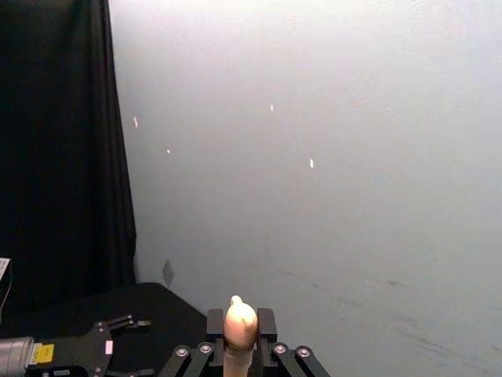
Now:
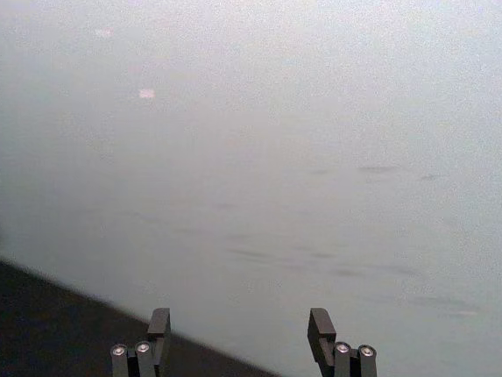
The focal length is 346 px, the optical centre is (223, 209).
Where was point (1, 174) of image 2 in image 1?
[177, 221]
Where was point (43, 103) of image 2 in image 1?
[215, 165]
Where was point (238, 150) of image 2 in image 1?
[412, 227]
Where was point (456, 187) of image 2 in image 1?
out of view
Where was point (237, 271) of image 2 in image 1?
[406, 356]
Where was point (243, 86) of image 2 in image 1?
[420, 161]
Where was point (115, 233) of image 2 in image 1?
[272, 289]
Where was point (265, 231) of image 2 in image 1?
[444, 319]
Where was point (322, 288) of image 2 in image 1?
out of view
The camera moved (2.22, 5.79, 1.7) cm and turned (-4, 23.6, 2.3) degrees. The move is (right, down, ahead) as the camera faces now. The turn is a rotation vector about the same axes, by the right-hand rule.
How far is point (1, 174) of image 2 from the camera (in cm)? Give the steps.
In image 1: (177, 221)
Lens distortion: small
Without the rotation = (177, 221) rotated by (4, -23.6, -2.3) degrees = (14, 202)
Parallax in y = 202 − 174 = 28 px
Pixels from centre = 202 − 209 = -7 px
Depth = (focal length × move down − pixels from centre × move ahead) ÷ parallax = (346 × 5.79 − (-7) × 1.7) ÷ 28 = (2003.34 − (-11.9)) ÷ 28 = 2015.24 ÷ 28 = 72.0 cm
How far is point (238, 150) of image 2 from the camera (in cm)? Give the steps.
In image 1: (412, 227)
Lens distortion: small
Without the rotation = (412, 227) rotated by (4, -23.6, -2.3) degrees = (254, 198)
Parallax in y = 198 − 150 = 48 px
Pixels from centre = 198 − 209 = -11 px
Depth = (focal length × move down − pixels from centre × move ahead) ÷ parallax = (346 × 5.79 − (-11) × 1.7) ÷ 48 = (2003.34 − (-18.7)) ÷ 48 = 2022.04 ÷ 48 = 42.1 cm
